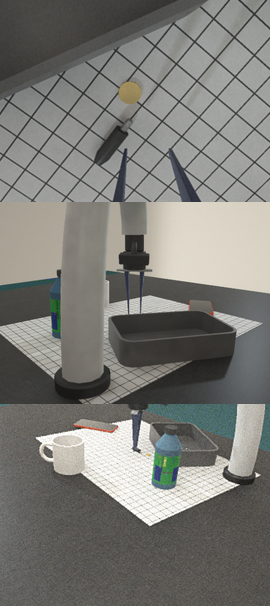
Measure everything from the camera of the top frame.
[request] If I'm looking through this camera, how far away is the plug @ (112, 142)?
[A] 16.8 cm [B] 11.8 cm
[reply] A
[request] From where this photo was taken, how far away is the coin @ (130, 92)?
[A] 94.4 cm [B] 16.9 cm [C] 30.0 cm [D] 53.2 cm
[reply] B
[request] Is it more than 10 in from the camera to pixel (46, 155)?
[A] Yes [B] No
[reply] B
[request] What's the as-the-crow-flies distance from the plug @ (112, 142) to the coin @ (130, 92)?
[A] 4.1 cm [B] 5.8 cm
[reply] A
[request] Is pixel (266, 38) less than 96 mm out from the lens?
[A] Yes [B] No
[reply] B
